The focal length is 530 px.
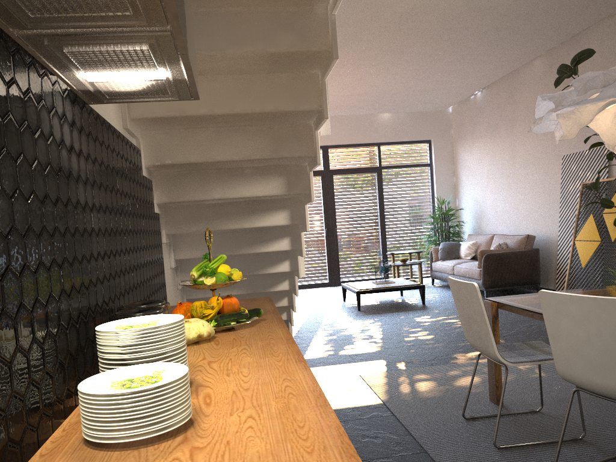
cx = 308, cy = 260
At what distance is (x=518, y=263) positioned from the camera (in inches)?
312

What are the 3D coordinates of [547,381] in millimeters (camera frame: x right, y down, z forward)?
(1782, 898, 3960)

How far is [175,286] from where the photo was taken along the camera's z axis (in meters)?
3.68

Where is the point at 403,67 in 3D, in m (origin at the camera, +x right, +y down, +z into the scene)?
(1.35, -2.72, 7.53)

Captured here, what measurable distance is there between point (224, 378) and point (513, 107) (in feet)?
28.3

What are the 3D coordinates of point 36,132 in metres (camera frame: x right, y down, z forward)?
(-0.60, -0.29, 1.18)

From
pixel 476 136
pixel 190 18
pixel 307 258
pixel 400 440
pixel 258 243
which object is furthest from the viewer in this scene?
pixel 307 258

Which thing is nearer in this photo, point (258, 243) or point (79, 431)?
point (79, 431)

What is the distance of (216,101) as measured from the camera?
2.37 m

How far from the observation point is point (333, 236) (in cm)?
1106

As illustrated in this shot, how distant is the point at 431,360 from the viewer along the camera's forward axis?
15.7 feet

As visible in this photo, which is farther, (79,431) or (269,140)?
(269,140)

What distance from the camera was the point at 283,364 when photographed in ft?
5.14

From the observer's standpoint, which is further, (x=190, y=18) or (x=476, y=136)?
(x=476, y=136)

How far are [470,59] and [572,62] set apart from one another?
1.99 m

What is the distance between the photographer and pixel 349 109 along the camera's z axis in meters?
10.0

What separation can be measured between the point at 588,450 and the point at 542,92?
6.54 meters

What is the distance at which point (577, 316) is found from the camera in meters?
2.26

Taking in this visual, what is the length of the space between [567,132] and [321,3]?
1.49 m

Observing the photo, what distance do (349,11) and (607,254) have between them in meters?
4.17

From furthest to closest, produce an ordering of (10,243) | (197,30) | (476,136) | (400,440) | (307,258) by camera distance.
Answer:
(307,258), (476,136), (400,440), (197,30), (10,243)

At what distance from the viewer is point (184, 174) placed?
294cm

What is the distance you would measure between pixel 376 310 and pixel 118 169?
19.8 feet
